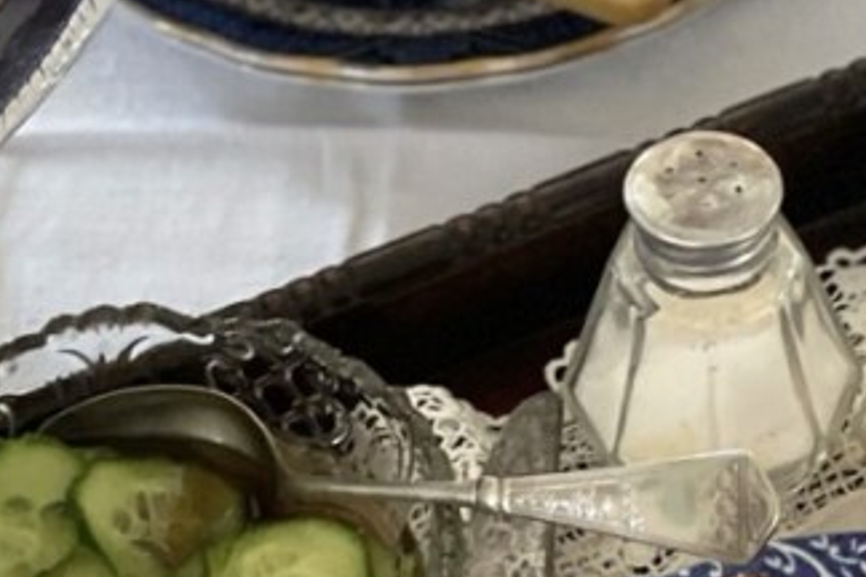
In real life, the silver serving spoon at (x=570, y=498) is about 13.5 centimetres long.
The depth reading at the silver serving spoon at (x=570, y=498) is 93.5 centimetres.
